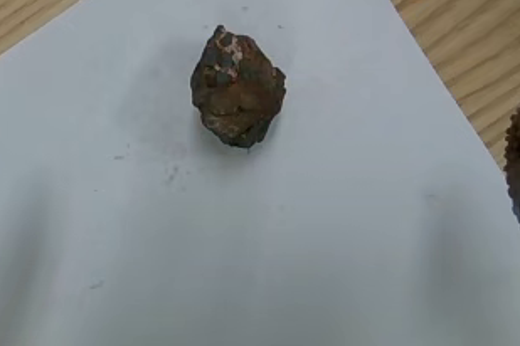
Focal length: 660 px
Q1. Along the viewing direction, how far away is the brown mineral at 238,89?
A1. 14.2cm

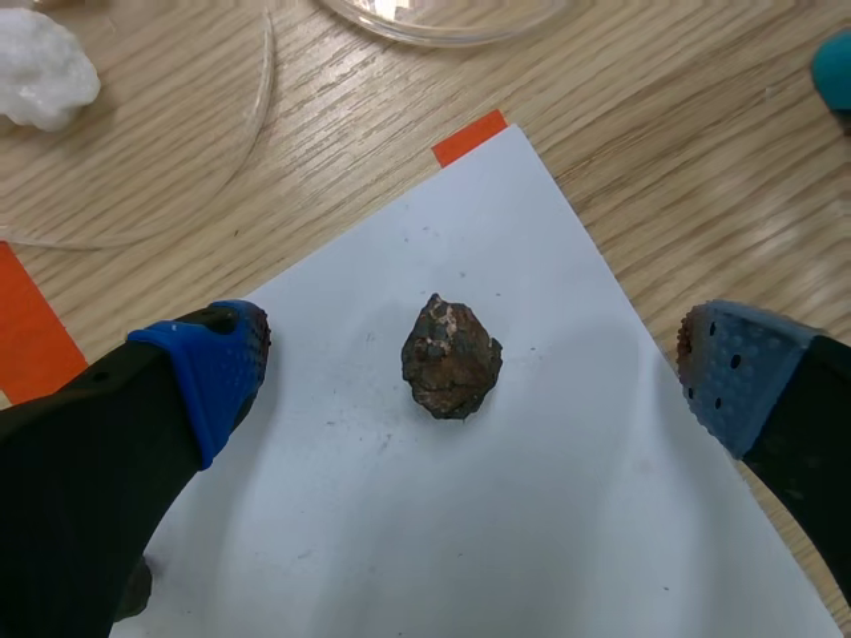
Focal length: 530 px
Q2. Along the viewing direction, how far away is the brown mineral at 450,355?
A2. 10.5cm

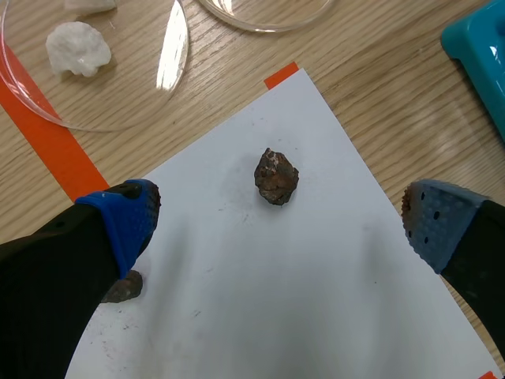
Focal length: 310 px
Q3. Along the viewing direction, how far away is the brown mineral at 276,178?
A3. 14.2cm

